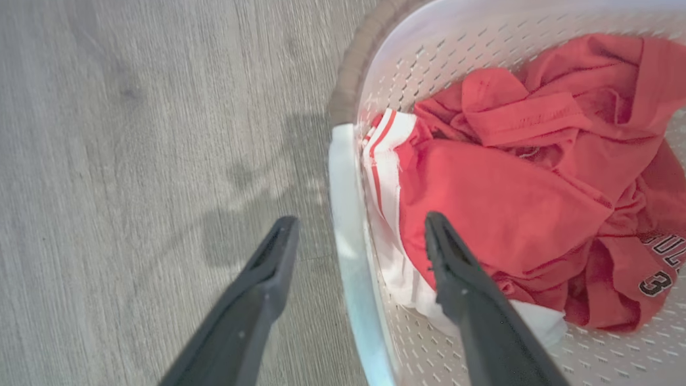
Query: does the camera sit more than 500 millimetres from the grey wood floor at (x=83, y=152)
(yes/no)
Result: no
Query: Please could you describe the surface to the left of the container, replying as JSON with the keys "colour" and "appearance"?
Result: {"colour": "grey", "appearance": "wood grain"}
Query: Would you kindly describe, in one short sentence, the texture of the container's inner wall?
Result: The inner wall is covered in many small holes.
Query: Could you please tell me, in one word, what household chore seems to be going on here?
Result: Laundry
